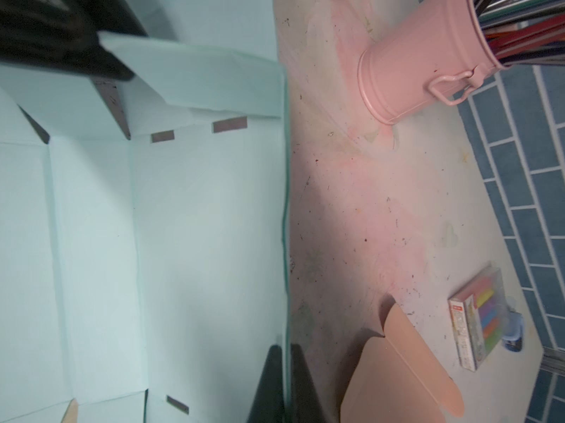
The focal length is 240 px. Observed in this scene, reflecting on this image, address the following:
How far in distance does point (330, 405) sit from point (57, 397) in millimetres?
216

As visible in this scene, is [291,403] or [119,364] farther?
[119,364]

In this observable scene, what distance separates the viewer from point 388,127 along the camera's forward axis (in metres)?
0.318

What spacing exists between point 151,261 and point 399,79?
0.930ft

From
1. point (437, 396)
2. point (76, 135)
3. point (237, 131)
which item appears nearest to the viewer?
point (237, 131)

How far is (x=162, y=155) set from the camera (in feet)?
0.461

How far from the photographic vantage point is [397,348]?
0.928ft

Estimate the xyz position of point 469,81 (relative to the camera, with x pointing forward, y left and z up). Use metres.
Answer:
(0.225, -0.172, 0.112)

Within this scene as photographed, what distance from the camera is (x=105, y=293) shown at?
14.8cm

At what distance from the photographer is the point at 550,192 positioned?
0.409 meters

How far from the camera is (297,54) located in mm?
255

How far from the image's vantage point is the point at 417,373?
0.972 ft

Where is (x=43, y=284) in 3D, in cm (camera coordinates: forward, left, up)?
(13.1, 13.3, -3.8)

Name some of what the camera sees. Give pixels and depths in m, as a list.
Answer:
- pink bucket [414, 73]: 0.245 m

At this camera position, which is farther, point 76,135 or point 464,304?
point 464,304

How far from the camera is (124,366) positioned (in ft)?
0.494

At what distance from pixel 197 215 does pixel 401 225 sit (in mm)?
271
